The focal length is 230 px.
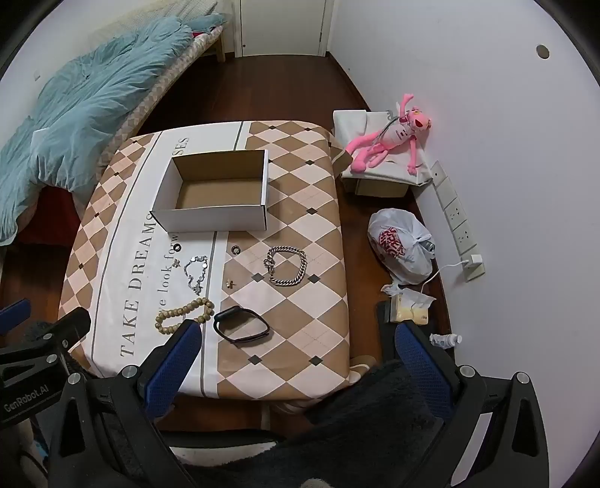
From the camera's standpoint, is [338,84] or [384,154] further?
[338,84]

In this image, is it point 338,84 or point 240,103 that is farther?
point 338,84

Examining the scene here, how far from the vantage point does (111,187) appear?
15.39 inches

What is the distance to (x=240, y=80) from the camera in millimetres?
1395

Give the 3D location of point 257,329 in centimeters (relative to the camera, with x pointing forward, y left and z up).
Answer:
(30.7, 5.7, -10.2)

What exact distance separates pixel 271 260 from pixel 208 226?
0.115m

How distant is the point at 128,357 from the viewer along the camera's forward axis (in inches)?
10.46

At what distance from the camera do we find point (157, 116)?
1.173 m

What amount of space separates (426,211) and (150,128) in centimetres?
164.1

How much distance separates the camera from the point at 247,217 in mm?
330

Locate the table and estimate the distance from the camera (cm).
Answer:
[300,210], 38.9 cm

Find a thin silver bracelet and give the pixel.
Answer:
(195, 273)

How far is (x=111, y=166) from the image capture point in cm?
41.7

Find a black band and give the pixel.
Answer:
(242, 326)

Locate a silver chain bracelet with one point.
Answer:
(287, 265)

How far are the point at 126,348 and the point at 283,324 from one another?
0.261m

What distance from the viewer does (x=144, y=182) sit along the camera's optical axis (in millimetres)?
398

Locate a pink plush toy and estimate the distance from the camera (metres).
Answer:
(390, 139), 0.782 metres

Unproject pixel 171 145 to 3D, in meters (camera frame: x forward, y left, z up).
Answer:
(0.446, 0.302, 0.261)

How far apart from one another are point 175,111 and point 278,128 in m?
1.277

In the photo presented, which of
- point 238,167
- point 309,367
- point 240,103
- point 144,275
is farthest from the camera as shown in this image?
point 240,103

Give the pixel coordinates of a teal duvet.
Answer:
[75,109]

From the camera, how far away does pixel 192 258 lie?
34.0 centimetres
